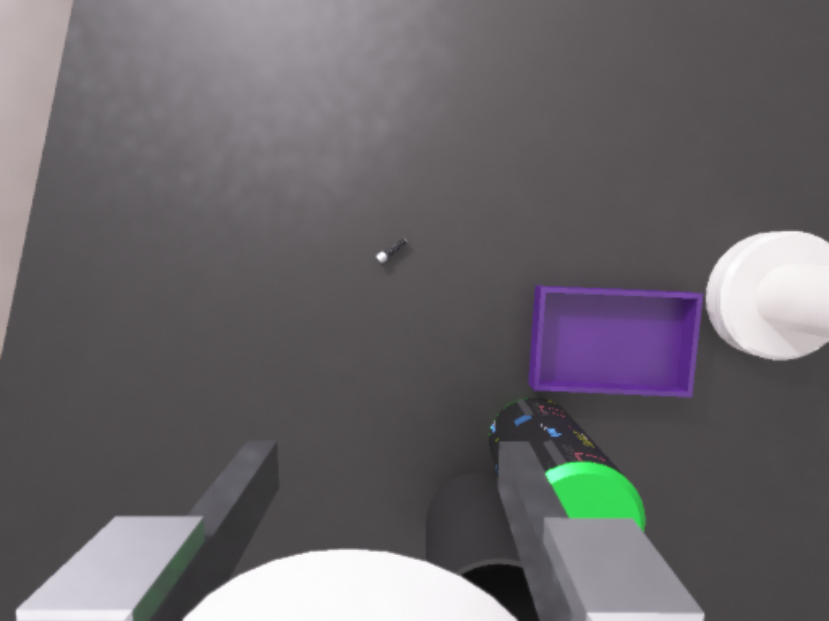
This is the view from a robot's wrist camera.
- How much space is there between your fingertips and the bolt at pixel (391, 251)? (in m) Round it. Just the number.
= 0.20
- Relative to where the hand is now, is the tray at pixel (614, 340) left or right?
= right
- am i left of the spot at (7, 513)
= no
